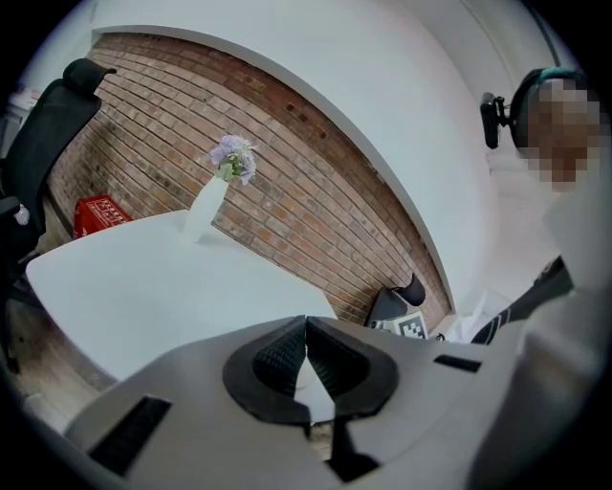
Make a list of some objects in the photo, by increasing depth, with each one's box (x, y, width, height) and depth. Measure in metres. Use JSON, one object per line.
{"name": "purple flower bouquet", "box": [210, 135, 46, 50], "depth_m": 0.302}
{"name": "white vase", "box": [184, 176, 45, 67], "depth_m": 0.358}
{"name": "black office chair", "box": [364, 273, 62, 54], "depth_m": 0.876}

